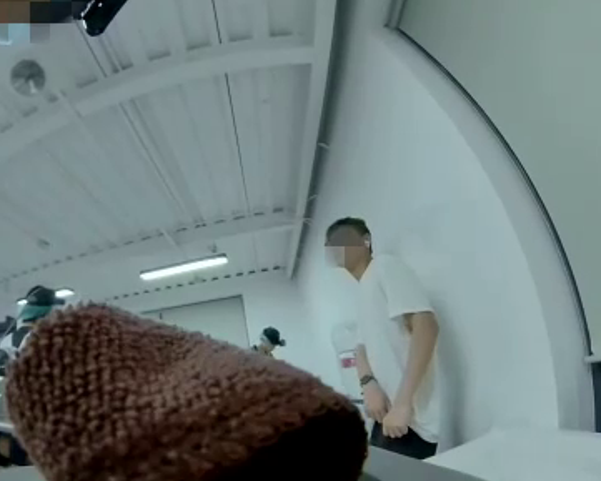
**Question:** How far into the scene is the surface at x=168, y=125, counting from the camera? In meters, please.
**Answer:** 1.70 m

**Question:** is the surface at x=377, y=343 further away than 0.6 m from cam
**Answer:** Yes

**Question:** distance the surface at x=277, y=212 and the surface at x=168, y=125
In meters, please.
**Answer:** 1.55 m

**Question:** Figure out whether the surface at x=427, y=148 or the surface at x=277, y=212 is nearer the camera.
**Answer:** The surface at x=427, y=148

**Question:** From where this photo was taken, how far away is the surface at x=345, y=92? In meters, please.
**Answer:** 1.59 m

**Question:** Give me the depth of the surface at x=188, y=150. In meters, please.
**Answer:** 1.95 m

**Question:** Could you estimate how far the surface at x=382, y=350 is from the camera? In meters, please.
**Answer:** 0.84 m

